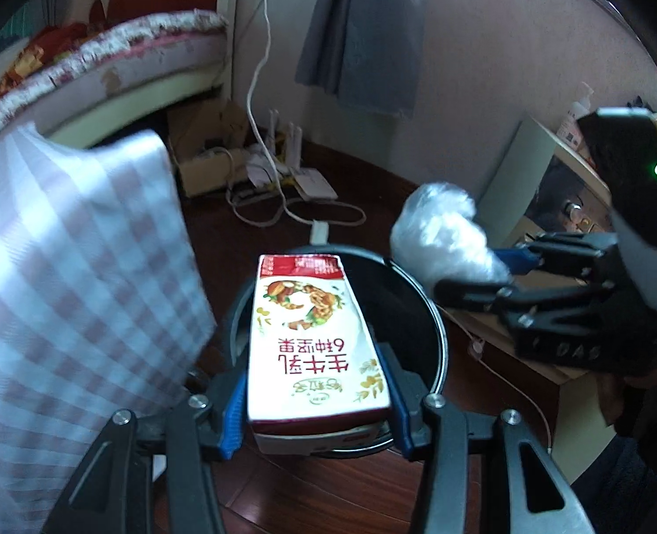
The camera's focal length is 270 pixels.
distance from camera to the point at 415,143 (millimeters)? approximately 698 millimeters
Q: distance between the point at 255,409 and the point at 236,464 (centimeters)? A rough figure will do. approximately 40 centimeters
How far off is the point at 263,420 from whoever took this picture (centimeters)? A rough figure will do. approximately 8 centimeters
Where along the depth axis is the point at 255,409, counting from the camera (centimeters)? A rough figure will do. approximately 8 centimeters
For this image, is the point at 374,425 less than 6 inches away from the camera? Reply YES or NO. YES
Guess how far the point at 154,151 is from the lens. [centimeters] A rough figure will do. approximately 11 centimeters
